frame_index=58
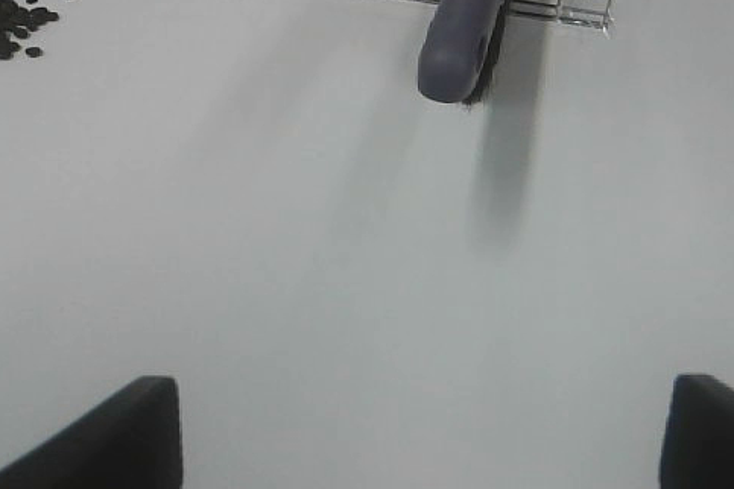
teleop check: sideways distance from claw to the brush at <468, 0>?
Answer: 2.8 cm right
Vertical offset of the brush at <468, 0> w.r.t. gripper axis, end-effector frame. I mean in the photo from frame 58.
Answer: 4.6 cm up
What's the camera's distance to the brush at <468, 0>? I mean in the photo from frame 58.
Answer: 36.3 cm
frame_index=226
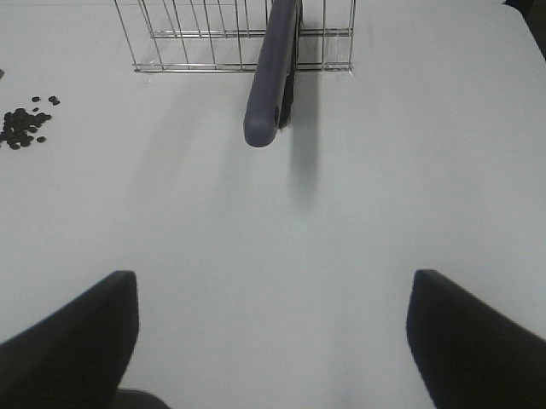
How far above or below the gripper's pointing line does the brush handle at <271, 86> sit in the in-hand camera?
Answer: 2.4 cm up
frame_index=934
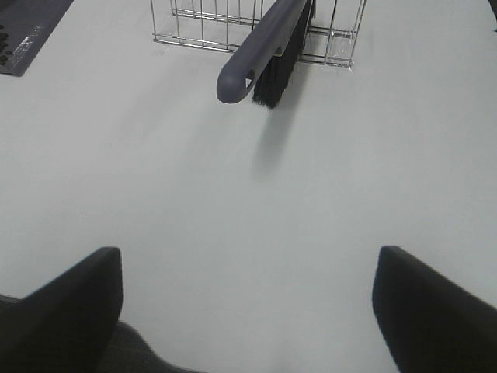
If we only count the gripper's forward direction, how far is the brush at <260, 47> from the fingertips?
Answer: 28.3 cm
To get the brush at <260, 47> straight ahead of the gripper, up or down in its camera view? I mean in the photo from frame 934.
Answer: up
